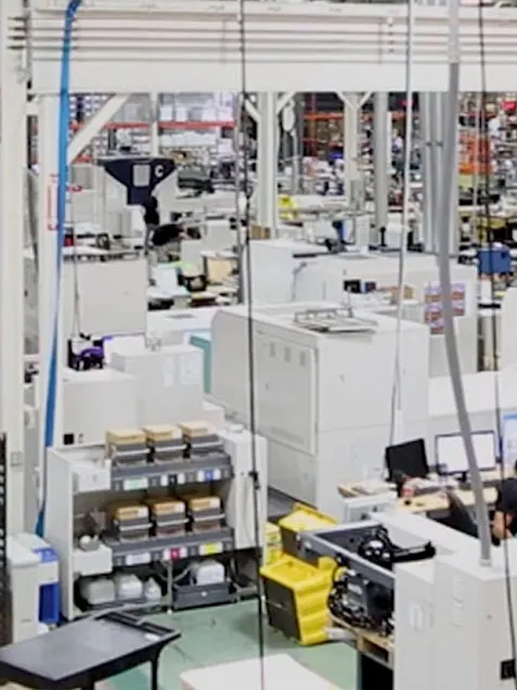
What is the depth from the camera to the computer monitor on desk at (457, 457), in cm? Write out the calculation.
Edge pixels: (434, 453), (497, 453)
Physical size across the view: about 39.6 cm
Size in the image = 497 - 434 = 63 px
Focal length: about 1540 px
Depth = focal length * physical size / size in the image = 1540 * 39.6 / 63 = 968.0 cm
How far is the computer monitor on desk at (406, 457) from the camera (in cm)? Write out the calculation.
Edge pixels: (384, 463), (427, 456)
Physical size across the view: about 27.3 cm
Size in the image = sqrt((427 - 384)^2 + (463 - 456)^2) = 44 px
Depth = focal length * physical size / size in the image = 1540 * 27.3 / 44 = 955.5 cm
